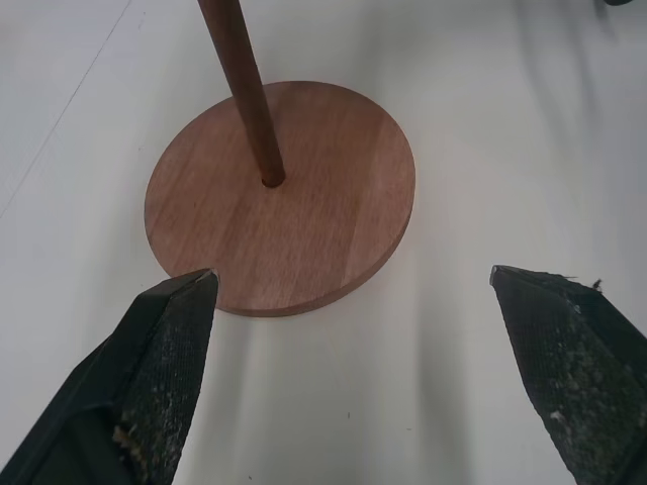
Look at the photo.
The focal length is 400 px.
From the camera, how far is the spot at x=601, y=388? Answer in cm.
I'd say 6 centimeters.
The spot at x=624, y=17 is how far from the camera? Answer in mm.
235 millimeters from the camera.
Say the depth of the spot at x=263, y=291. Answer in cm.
That's 18 centimeters.
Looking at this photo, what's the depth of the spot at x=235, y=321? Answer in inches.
It's about 7 inches away.
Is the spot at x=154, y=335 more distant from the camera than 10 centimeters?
No
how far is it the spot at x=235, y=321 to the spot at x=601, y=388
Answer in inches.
Around 6 inches, point to point.
